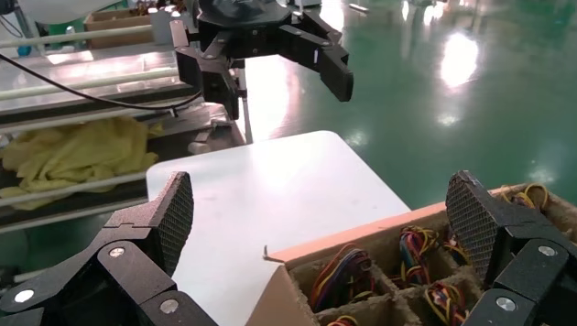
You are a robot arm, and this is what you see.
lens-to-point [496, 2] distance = 5.85 m
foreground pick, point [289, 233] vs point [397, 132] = Point [289, 233]
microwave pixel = Not found
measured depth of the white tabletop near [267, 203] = 0.97 m
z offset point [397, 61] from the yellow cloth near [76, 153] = 2.53 m
